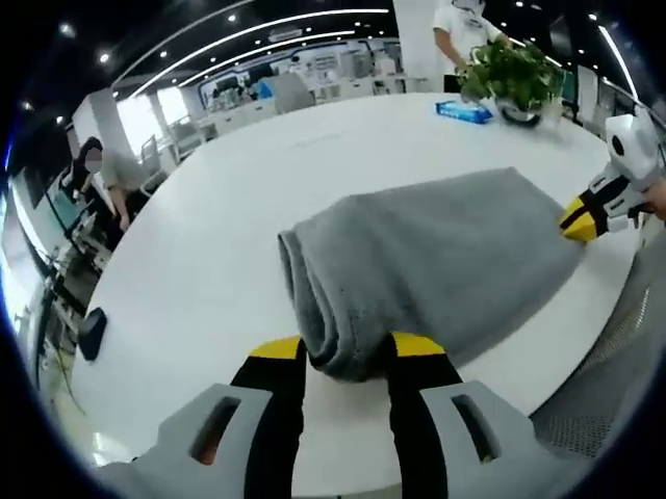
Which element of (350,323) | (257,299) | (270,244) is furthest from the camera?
(270,244)

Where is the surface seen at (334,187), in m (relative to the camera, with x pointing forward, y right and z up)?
(0.300, -0.009, 0.076)

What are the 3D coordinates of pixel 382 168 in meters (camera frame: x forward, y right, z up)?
(0.320, 0.063, 0.112)

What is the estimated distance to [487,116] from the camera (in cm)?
47.1

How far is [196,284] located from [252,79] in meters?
5.909

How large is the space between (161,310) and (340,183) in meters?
0.293

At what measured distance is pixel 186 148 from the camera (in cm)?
203.3

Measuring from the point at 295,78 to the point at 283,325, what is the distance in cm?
196.8

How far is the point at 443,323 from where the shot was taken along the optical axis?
0.124m

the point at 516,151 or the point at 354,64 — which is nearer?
the point at 516,151

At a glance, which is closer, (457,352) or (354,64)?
(457,352)

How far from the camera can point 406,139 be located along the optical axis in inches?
15.89

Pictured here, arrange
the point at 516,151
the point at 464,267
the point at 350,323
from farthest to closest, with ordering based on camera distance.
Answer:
the point at 516,151
the point at 464,267
the point at 350,323

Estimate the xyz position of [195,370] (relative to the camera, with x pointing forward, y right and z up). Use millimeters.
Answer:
(137, -128, -112)

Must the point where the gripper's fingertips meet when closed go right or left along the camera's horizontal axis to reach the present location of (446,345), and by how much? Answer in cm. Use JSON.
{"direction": "right", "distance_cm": 7.1}

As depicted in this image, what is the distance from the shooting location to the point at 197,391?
12.3 cm

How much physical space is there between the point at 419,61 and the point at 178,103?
598.2 centimetres

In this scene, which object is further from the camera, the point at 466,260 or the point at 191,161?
the point at 191,161

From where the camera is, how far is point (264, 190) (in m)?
0.333

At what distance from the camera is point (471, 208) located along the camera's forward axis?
196 mm

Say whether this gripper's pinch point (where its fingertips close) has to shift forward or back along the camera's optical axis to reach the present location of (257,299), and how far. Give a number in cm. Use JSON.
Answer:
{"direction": "forward", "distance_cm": 6.2}

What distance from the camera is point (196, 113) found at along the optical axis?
4.356 meters

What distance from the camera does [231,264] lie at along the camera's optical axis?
224 mm

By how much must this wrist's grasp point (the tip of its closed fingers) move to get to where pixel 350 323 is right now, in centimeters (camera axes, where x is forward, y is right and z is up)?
(-2.1, 0.7, 1.1)

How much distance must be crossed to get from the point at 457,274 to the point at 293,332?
0.428 ft

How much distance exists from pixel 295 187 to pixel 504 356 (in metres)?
0.325

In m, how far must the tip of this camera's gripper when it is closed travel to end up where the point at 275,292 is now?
0.086
